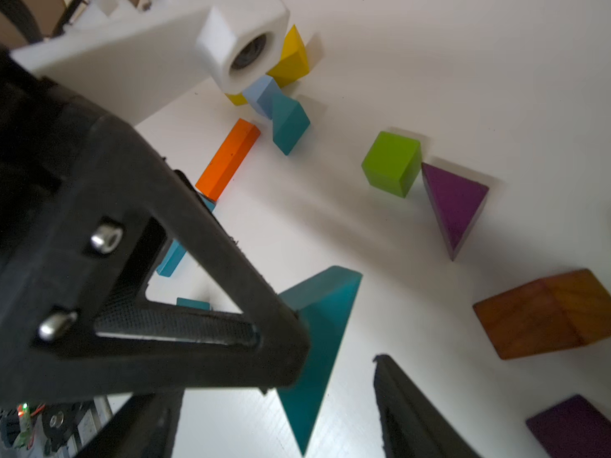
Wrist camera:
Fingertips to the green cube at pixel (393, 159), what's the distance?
15.3 cm.

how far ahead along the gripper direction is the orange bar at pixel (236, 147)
23.8 cm.

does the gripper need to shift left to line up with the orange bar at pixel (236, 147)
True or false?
True.

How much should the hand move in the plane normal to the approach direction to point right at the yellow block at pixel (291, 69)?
Right 1.5 cm / up 8.4 cm.

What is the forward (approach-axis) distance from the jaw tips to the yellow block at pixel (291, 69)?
27.1 cm.

